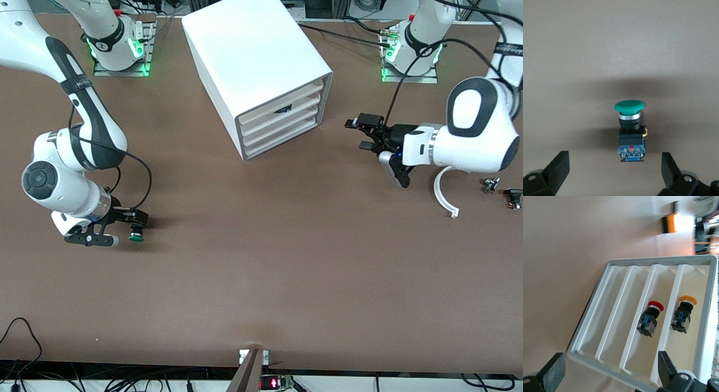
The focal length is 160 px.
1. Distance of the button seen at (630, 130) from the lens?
I'd estimate 20.4 cm.
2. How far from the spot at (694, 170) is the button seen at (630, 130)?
Best guess: 12.1 cm.
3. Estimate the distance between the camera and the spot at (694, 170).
Approximately 23.0 cm.
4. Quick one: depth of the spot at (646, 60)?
21.2 cm, roughly.
